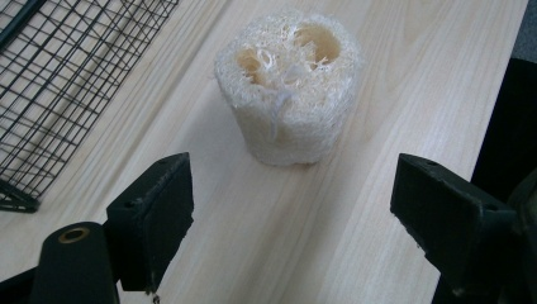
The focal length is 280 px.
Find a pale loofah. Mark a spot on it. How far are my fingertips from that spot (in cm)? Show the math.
Where the fingertips would meet: at (292, 170), depth ≈ 11.4 cm
Pale loofah: at (288, 66), depth ≈ 11.3 cm
Ahead = object depth - fingertip depth = 11.3 - 11.4 = -0.1 cm
Right of the fingertips ≈ -0.2 cm
Down from the fingertips ≈ -4.3 cm
Distance = √(ahead² + right² + down²) = √((-0.1)² + (-0.2)² + (-4.3)²) = 4.3 cm
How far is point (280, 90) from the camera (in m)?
0.10
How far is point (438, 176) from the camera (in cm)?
7.8
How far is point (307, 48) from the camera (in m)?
0.12
